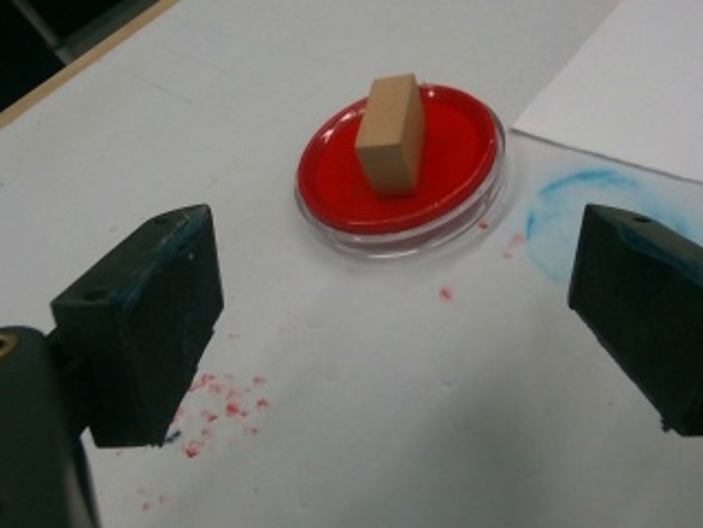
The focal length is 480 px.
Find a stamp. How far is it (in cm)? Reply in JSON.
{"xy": [392, 133], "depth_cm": 14.7}
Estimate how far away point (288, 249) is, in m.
0.182
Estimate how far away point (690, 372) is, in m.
0.075
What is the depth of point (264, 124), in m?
0.239
